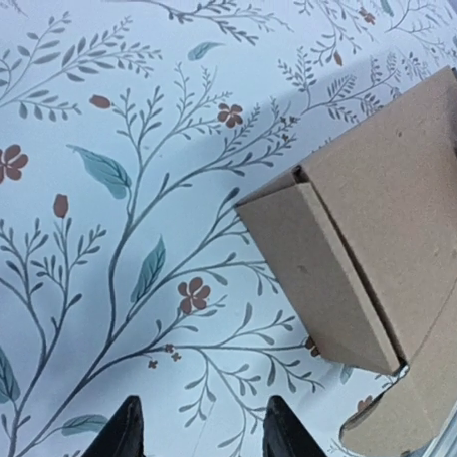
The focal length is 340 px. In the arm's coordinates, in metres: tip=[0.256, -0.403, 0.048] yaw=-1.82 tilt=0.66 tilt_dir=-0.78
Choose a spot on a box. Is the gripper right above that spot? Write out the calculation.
Box: at (388, 232)
Going straight down, the gripper lands at: (164, 373)
Error right in the image ~ 0.073 m
Error up in the image ~ 0.057 m
Image right, in the arm's axes = (cos(yaw), sin(yaw)) = (cos(-1.82), sin(-1.82)) = (-0.247, -0.969)
Image up, in the arm's axes = (-sin(yaw), cos(yaw)) = (0.969, -0.247)
Move = error right * image right + error up * image up = 0.073 * (-0.247, -0.969) + 0.057 * (0.969, -0.247) = (0.037, -0.085) m
Goal = tip + move = (0.256, -0.403) + (0.037, -0.085) = (0.293, -0.488) m
Length of the move = sqrt(0.037**2 + (-0.085)**2) = 0.093 m
Lined up (within 0.02 m)? 0.093 >= 0.02, so no
